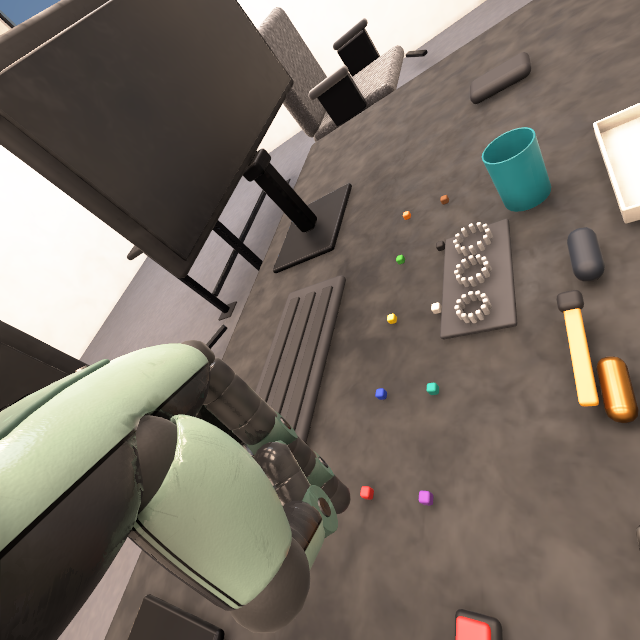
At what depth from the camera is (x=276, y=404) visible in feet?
1.887

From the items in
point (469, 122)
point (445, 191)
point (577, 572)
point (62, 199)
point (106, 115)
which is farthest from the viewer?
point (62, 199)

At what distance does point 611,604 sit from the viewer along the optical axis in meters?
0.263

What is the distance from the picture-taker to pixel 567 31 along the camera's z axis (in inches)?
27.63

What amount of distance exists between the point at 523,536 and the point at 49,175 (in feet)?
2.098

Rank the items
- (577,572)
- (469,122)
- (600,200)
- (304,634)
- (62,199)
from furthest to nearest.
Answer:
(62,199) → (469,122) → (600,200) → (304,634) → (577,572)

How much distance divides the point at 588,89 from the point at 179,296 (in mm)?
3522

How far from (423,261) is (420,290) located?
5.9 centimetres

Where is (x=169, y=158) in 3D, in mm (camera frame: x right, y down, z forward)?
(-239, -256, 598)

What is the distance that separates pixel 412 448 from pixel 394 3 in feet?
13.045

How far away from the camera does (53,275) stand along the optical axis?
4.631 m

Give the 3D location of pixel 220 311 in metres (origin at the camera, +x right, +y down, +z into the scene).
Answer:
(-0.744, -0.064, 2.823)

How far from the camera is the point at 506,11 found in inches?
105.70

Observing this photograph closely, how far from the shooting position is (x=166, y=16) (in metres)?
0.655

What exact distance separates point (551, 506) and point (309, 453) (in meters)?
0.290

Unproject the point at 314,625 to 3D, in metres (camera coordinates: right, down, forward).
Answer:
(-0.006, 0.307, 0.380)

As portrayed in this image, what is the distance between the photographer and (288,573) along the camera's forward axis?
7.9 cm

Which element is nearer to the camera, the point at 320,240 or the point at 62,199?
the point at 320,240

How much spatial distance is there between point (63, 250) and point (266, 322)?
5.149 m

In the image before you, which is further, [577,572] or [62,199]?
[62,199]

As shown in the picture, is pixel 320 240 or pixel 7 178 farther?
pixel 7 178

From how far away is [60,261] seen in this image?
185.91 inches

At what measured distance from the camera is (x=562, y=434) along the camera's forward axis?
340mm
